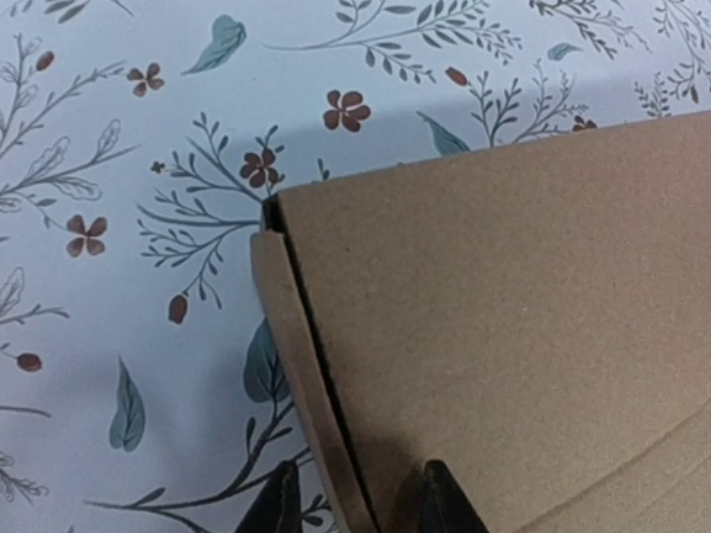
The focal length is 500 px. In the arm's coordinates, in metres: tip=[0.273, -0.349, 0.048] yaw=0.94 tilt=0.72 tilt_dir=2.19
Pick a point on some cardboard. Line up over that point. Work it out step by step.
Cardboard: at (554, 316)
Spot straight below the gripper: (361, 485)
Error right in the image ≈ 0.046 m
Error up in the image ≈ 0.035 m
Image right, in the arm's axes = (cos(yaw), sin(yaw)) = (cos(0.94), sin(0.94)) = (0.590, 0.808)
Image up, in the arm's axes = (-sin(yaw), cos(yaw)) = (-0.808, 0.590)
Move = error right × image right + error up × image up = 0.046 × (0.590, 0.808) + 0.035 × (-0.808, 0.590) = (-0.001, 0.058) m
Goal = tip + move = (0.273, -0.349) + (-0.001, 0.058) = (0.272, -0.291) m
Distance to move = √((-0.001)² + 0.058²) = 0.058 m
Already lined up (within 0.02 m)? 0.058 ≥ 0.02, so no
